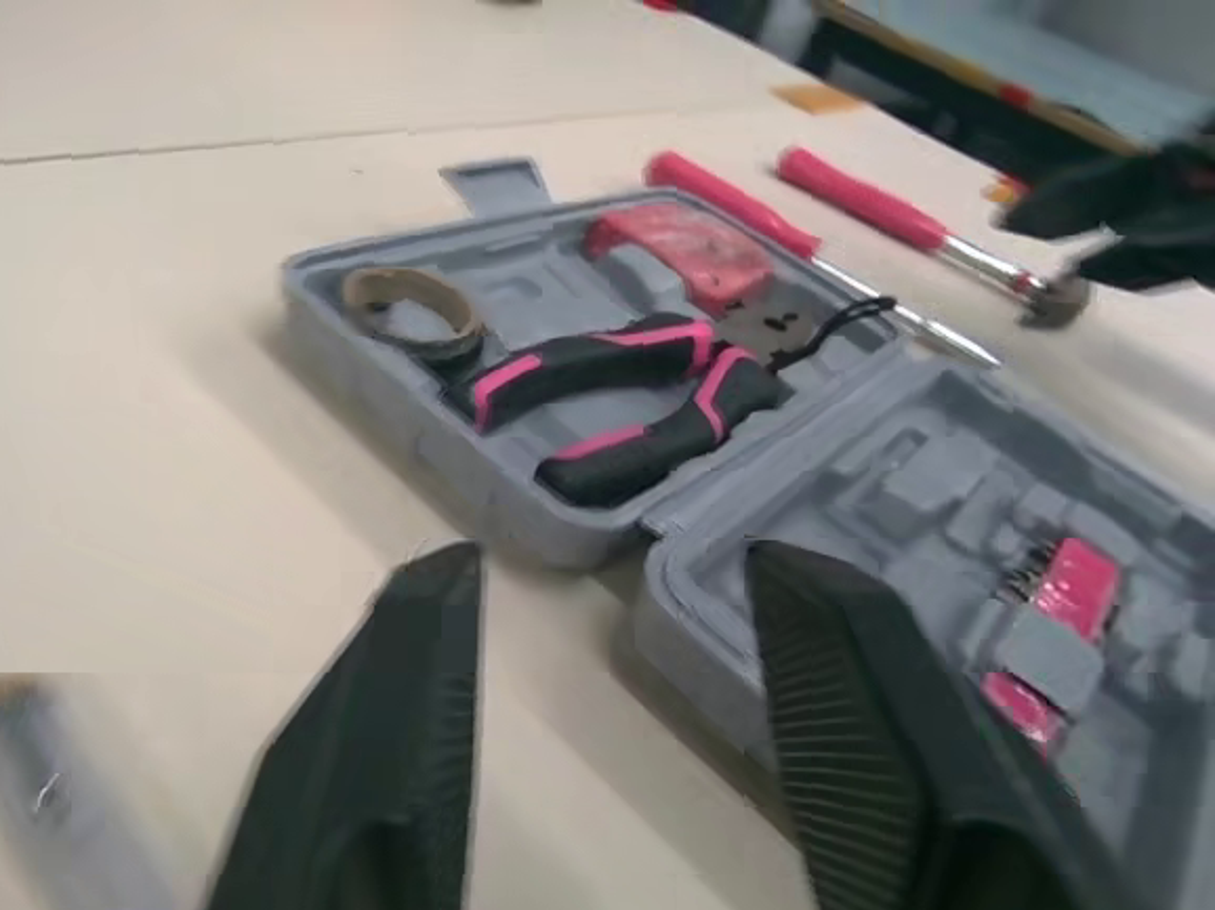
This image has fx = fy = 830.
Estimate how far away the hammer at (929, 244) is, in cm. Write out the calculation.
Physical size ≈ 17.0 cm
Opposite edges: (777, 174), (1078, 313)
Size in the image = sqrt((1078 - 777)^2 + (313 - 174)^2) = 332 px
Distance = focal length * physical size / size in the image = 830 * 17.0 / 332 = 42.5 cm
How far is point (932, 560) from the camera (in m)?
0.208
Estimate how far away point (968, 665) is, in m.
0.178
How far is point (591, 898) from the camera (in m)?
0.127
